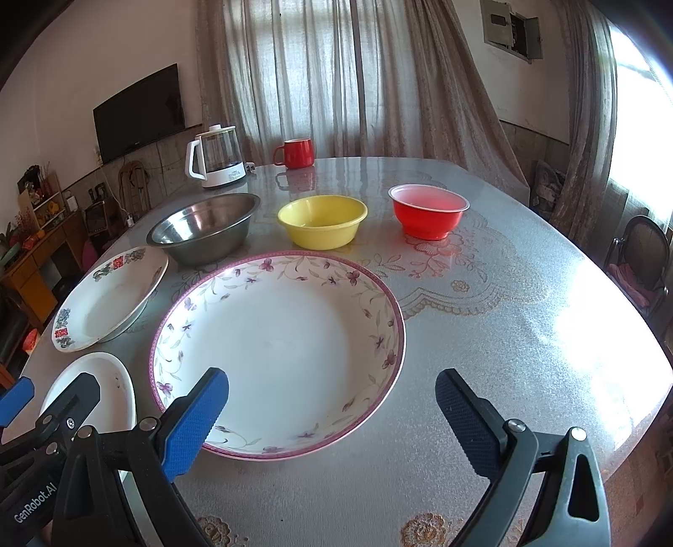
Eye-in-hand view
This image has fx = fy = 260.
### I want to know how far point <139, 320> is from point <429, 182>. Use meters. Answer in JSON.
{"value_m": 0.620}

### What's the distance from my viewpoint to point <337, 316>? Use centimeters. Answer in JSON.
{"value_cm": 22.2}

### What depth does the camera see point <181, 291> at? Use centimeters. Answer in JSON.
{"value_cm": 27.0}

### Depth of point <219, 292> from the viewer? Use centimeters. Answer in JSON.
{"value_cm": 24.2}

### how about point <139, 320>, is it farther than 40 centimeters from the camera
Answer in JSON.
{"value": false}

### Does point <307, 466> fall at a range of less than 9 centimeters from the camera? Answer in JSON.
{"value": false}

